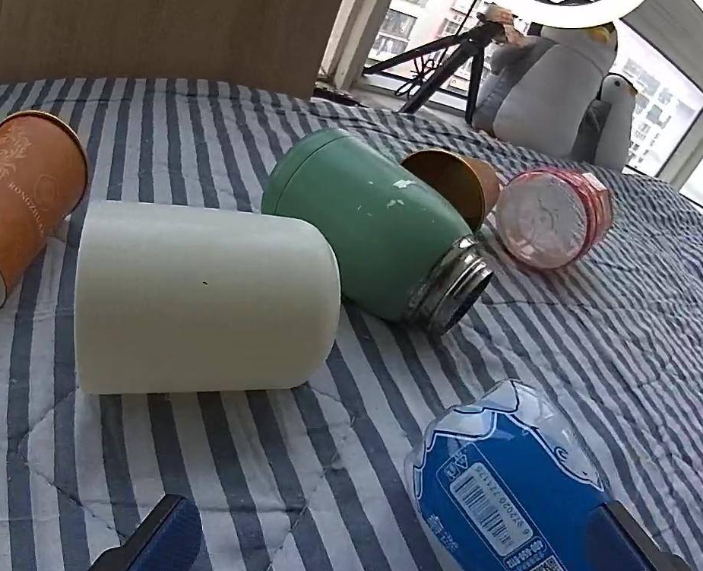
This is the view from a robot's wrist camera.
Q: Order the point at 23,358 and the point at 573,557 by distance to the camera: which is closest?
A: the point at 573,557
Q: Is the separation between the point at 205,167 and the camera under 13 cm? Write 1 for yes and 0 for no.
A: 0
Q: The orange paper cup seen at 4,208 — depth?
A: 16.0 cm
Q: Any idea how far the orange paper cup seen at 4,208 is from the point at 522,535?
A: 23.9 cm
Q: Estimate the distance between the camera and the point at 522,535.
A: 12.7 cm
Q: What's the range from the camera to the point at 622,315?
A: 37.1 cm
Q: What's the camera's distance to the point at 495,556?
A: 13.1 cm
